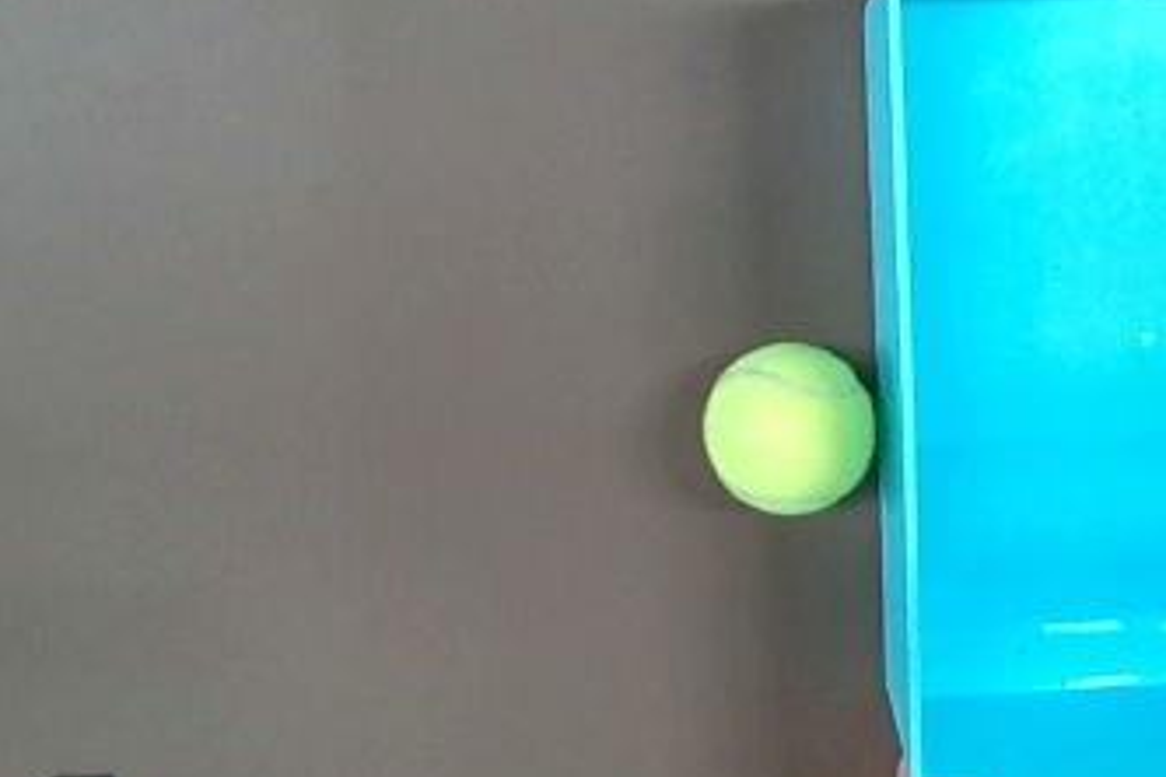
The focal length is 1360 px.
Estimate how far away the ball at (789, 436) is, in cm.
52.1
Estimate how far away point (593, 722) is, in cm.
57.8
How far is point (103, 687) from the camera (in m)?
0.576
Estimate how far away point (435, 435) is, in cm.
56.2
